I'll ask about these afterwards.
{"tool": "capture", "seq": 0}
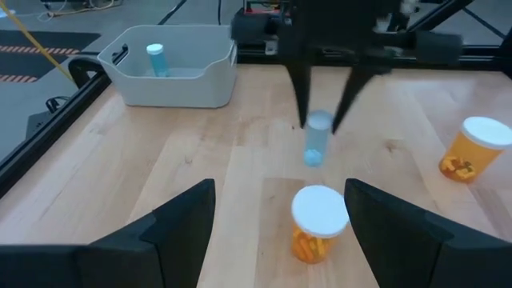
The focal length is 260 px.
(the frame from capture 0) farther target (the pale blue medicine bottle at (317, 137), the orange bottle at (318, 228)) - The pale blue medicine bottle
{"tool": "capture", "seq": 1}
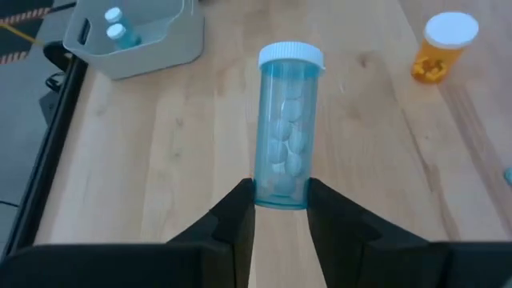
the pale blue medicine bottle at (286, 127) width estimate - 2.2 cm
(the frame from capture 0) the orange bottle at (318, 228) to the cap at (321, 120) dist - 10.7 cm
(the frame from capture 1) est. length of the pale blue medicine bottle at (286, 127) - 6.1 cm
